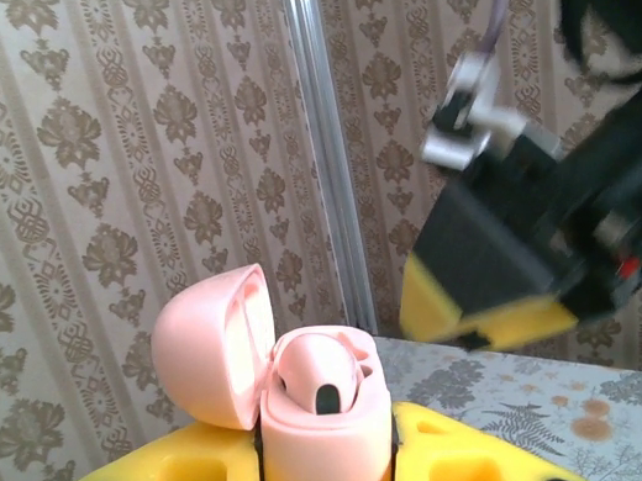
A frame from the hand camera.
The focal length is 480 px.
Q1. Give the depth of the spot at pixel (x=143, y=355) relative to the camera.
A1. 56.8 cm

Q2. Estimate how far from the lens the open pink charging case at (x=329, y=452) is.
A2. 6.4 cm

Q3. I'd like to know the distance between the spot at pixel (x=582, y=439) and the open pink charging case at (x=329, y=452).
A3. 57.8 cm

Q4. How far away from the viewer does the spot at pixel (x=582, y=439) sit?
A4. 52.5 cm

